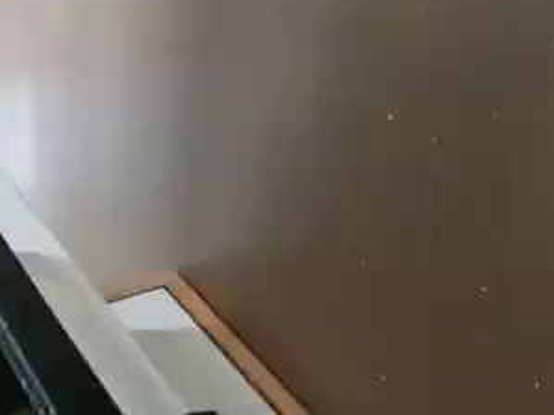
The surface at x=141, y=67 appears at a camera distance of 406 millimeters.
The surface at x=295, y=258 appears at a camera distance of 329 millimeters.
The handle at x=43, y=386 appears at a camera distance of 149 millimeters.
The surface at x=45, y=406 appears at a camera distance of 148 millimeters.
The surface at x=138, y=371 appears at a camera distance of 183 millimeters.
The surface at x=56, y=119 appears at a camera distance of 529 millimeters.
